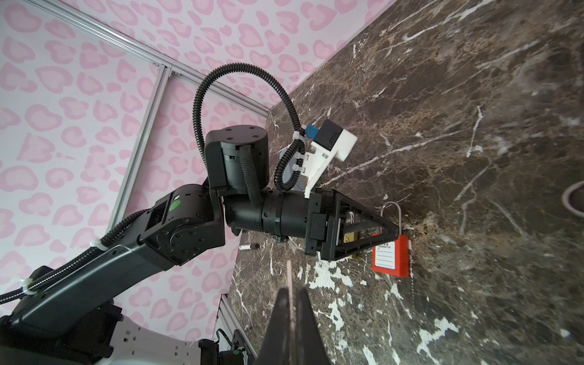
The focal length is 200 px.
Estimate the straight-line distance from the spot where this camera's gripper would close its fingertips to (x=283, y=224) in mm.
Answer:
151

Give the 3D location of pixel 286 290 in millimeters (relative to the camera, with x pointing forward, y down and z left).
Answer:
(89, 44, 2)

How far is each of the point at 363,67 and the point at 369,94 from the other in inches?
2.80

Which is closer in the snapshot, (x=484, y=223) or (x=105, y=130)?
(x=484, y=223)

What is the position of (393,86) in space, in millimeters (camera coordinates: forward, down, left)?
(334, -149, -168)

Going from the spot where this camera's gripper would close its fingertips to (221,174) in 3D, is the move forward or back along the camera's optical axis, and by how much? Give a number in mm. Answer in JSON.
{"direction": "forward", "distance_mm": 130}

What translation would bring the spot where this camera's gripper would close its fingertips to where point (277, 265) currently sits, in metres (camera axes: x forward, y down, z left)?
(0.412, 0.141, 0.031)

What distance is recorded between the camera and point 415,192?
263 mm

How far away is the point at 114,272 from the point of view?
230 millimetres

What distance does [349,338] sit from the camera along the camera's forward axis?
292mm

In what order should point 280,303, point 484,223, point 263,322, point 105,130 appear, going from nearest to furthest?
point 280,303 → point 484,223 → point 263,322 → point 105,130

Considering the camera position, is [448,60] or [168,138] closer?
[448,60]

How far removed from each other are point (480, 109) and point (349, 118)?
0.21 meters

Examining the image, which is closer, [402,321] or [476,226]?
[476,226]

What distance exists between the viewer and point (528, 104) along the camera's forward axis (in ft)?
0.63

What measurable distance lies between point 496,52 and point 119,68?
940mm

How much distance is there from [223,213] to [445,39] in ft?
1.20

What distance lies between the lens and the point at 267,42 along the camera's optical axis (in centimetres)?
57.8

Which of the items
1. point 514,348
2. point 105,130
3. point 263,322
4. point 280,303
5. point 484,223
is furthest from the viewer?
point 105,130

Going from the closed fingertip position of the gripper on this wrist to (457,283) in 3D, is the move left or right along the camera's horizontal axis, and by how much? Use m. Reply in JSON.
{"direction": "right", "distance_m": 0.169}

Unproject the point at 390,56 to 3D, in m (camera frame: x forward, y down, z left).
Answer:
(0.356, -0.207, -0.173)

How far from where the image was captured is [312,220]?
0.711 ft

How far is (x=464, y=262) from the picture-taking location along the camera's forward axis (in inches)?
8.06

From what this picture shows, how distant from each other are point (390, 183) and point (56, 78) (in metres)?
0.94

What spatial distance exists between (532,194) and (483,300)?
0.321 ft

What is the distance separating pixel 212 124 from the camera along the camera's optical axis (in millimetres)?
817

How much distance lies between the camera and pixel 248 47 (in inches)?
24.08
